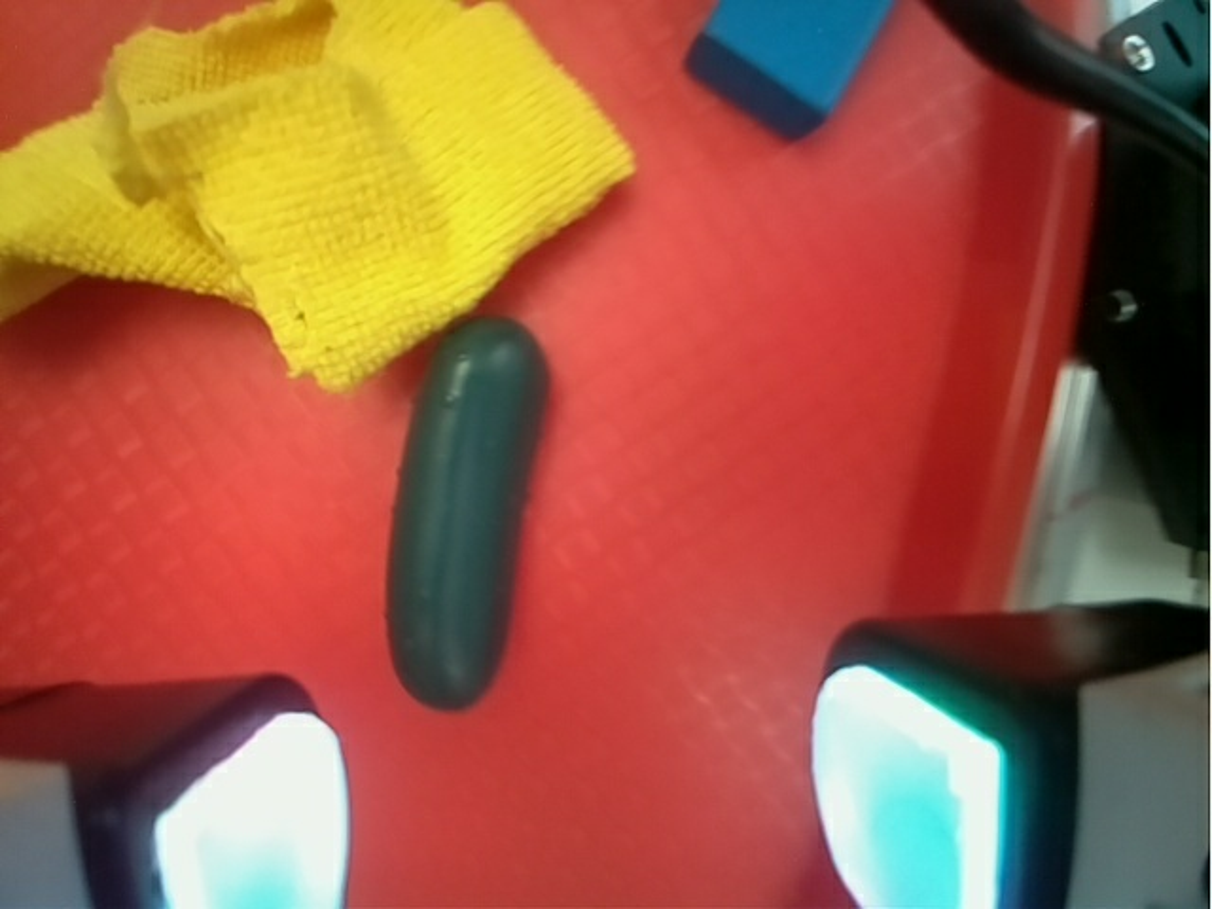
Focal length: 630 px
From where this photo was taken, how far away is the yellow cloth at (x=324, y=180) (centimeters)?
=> About 8.3 cm.
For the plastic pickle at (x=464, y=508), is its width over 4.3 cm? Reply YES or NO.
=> NO
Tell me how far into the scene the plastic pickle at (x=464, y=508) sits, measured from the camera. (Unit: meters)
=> It's 0.114 m away.
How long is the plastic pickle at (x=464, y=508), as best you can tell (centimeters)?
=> About 7.5 cm, I think.
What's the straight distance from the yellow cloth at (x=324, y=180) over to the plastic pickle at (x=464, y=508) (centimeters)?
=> Estimated: 5.8 cm.
